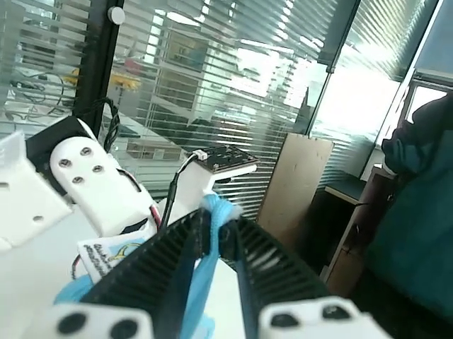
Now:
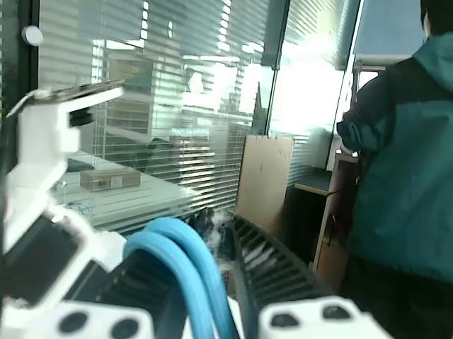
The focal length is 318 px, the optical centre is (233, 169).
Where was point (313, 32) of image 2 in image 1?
[375, 37]
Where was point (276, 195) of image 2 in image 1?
[305, 195]
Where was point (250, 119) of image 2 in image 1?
[294, 115]
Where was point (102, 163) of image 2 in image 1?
[147, 133]
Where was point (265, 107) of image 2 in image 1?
[312, 106]
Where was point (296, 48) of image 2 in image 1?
[355, 51]
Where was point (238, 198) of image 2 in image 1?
[268, 190]
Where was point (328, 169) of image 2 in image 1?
[362, 178]
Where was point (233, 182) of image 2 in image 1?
[266, 175]
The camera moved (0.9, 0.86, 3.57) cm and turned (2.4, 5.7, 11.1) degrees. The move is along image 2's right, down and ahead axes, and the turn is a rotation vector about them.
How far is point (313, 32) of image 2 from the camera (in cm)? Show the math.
In image 1: (375, 37)
Lens distortion: small
Without the rotation = (375, 37) rotated by (-2.4, -5.7, -11.1) degrees = (312, 36)
Disparity in y = 36 - 32 = 4 px, too small to triangulate
Depth by eye: about 153.0 cm
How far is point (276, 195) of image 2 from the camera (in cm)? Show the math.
In image 1: (305, 195)
Lens distortion: small
Without the rotation = (305, 195) rotated by (-2.4, -5.7, -11.1) degrees = (278, 197)
Disparity in x = 278 - 276 = 2 px, too small to triangulate
Depth by eye: about 167.4 cm
